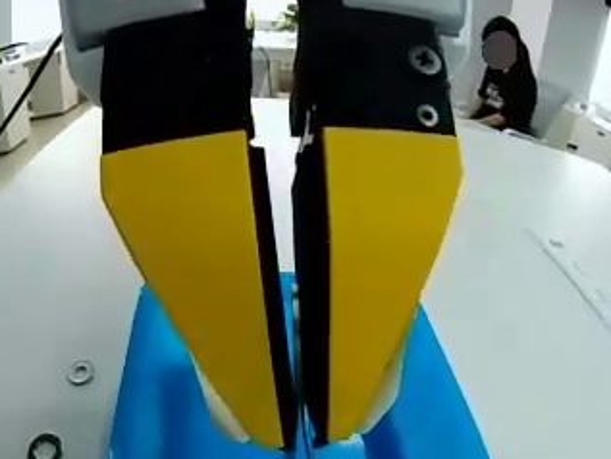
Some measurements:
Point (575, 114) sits 282.5cm from the camera.
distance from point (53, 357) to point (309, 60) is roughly 20.8cm
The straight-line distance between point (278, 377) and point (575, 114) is 373.3cm.
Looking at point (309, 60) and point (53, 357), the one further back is point (53, 357).
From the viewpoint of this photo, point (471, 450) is 11.3cm away.
